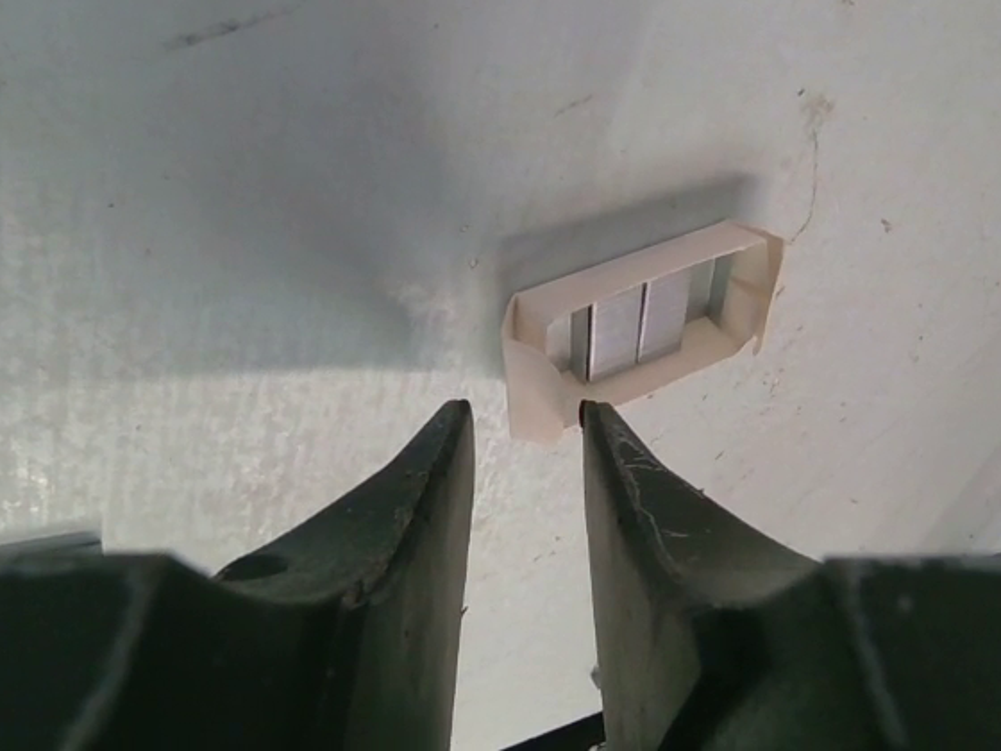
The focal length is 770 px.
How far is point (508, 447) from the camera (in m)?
0.185
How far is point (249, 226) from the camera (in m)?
0.118
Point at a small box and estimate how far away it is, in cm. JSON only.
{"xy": [710, 269], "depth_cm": 17.5}
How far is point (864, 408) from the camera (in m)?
0.275
